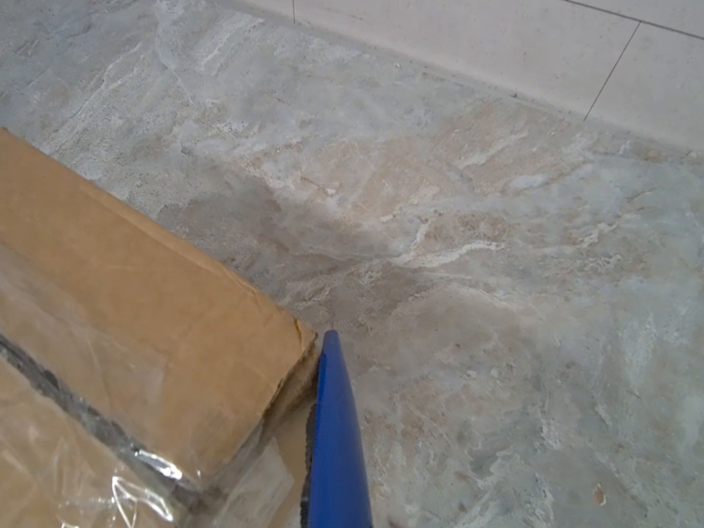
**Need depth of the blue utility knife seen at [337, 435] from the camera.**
About 0.105 meters.

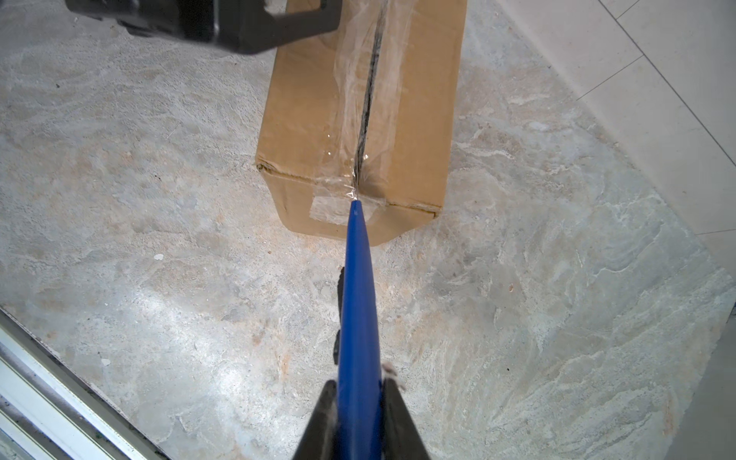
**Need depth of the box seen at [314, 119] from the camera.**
About 0.166 meters.

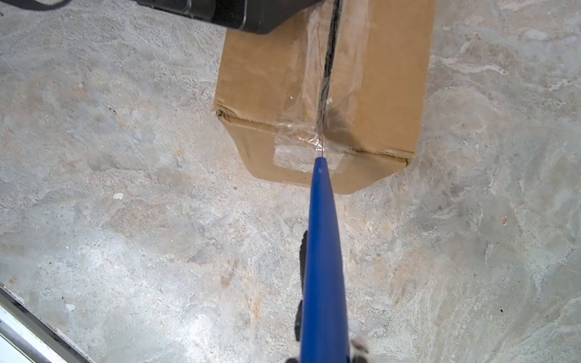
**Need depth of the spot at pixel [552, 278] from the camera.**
About 0.340 meters.

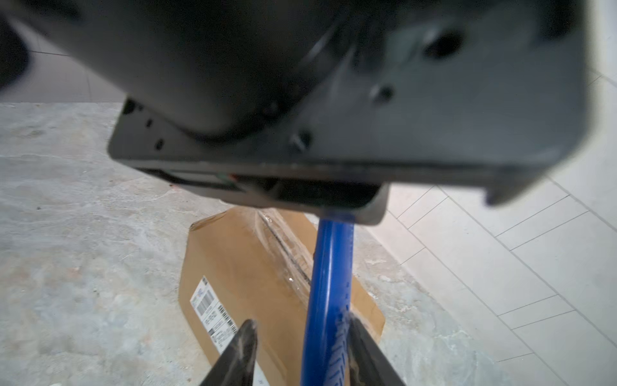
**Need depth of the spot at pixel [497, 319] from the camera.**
About 0.521 meters.

